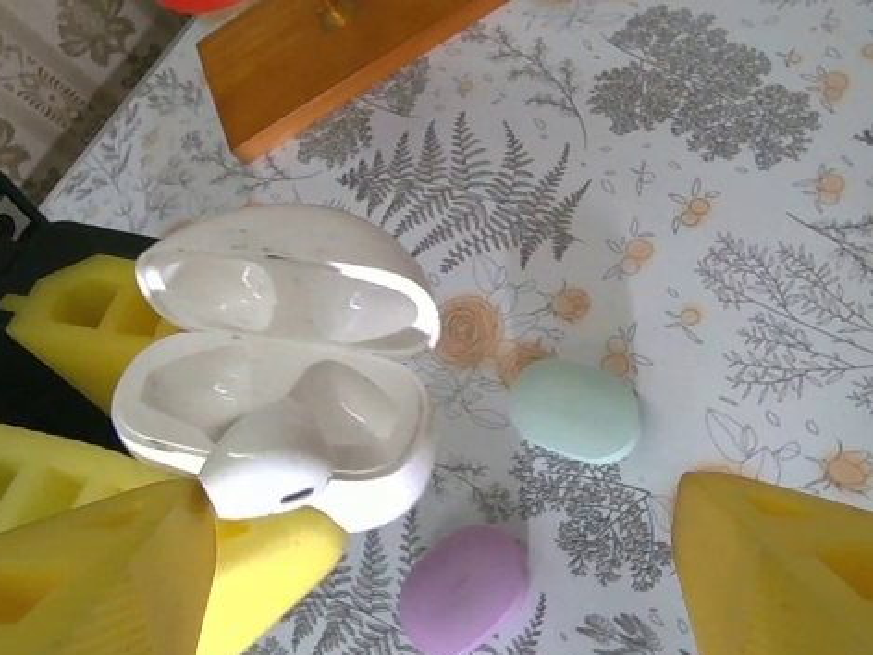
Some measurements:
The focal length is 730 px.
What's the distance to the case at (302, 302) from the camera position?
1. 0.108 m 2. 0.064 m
1.
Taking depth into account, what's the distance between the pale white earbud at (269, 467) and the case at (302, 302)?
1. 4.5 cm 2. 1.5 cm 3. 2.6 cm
3.
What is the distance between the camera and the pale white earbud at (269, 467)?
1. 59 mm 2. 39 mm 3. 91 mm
3.
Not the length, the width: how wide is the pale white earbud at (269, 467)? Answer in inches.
0.6 in.
